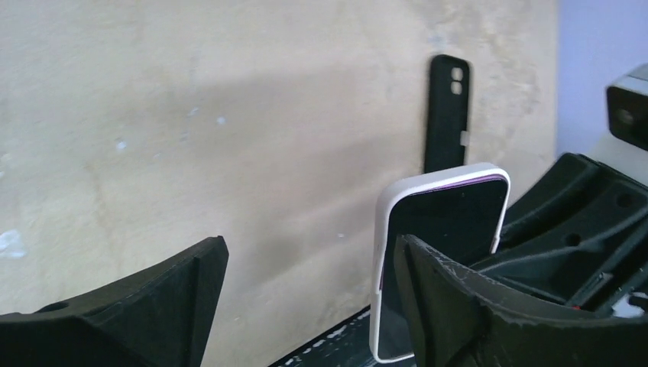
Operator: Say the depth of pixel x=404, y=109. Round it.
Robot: Roughly 37 cm
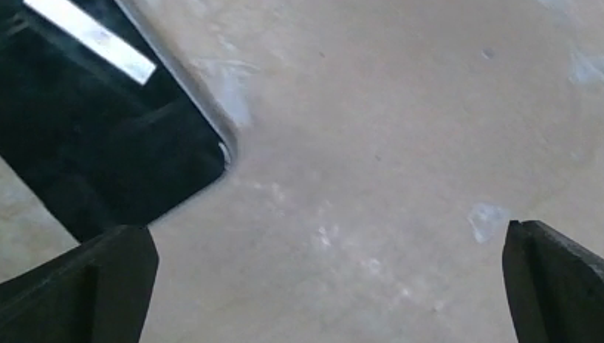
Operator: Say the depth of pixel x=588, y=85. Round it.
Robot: Roughly 22 cm
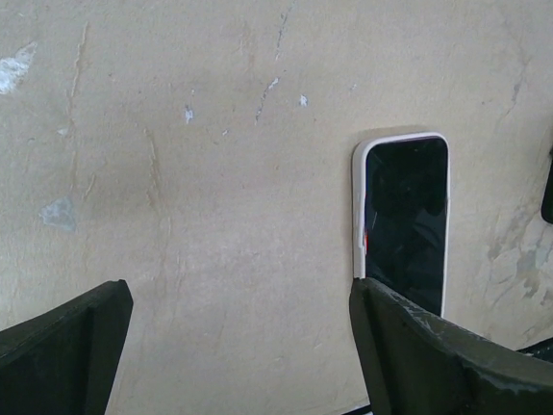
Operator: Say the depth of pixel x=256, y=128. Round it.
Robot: Roughly 24 cm
